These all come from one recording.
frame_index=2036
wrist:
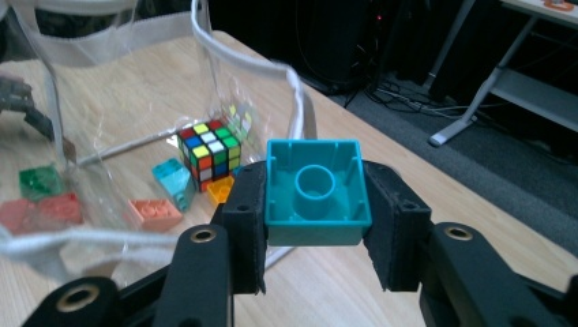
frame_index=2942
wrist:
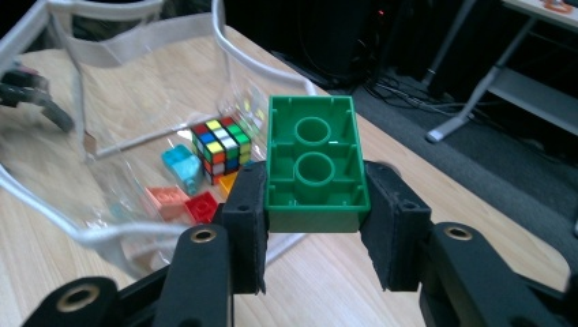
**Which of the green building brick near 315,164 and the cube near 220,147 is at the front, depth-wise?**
the green building brick

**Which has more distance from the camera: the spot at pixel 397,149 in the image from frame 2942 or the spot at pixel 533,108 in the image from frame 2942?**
the spot at pixel 533,108 in the image from frame 2942

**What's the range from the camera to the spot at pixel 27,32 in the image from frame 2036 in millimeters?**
222 mm

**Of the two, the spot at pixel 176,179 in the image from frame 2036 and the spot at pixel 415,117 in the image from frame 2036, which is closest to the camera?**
the spot at pixel 176,179 in the image from frame 2036

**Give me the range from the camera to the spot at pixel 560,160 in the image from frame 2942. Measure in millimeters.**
1812 mm

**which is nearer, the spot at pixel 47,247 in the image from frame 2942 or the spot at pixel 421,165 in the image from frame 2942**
the spot at pixel 47,247 in the image from frame 2942

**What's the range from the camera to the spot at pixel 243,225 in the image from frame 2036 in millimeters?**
69 mm

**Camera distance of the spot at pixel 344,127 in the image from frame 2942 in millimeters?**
97 mm

